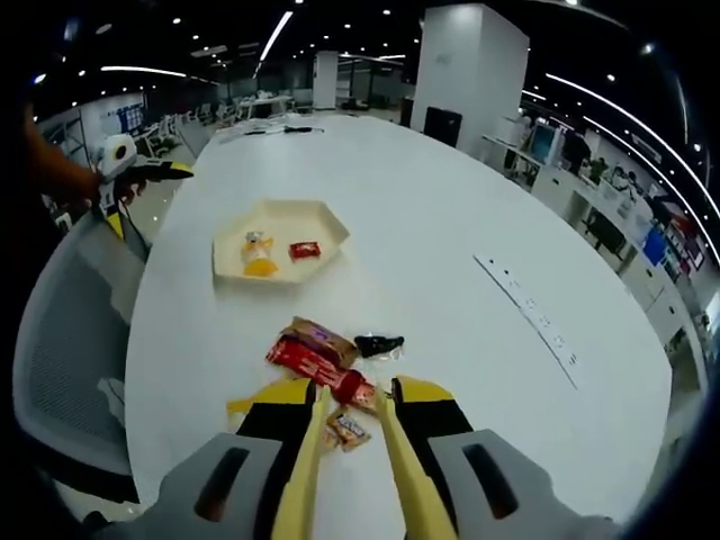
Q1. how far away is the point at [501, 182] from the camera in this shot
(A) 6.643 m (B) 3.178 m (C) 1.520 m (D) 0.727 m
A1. D

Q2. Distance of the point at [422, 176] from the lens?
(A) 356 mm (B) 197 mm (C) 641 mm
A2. C

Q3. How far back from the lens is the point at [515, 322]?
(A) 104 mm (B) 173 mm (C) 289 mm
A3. C

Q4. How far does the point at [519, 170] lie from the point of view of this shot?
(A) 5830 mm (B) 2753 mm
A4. B

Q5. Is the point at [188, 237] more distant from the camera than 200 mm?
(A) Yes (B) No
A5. A

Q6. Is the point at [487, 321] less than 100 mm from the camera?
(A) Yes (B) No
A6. B

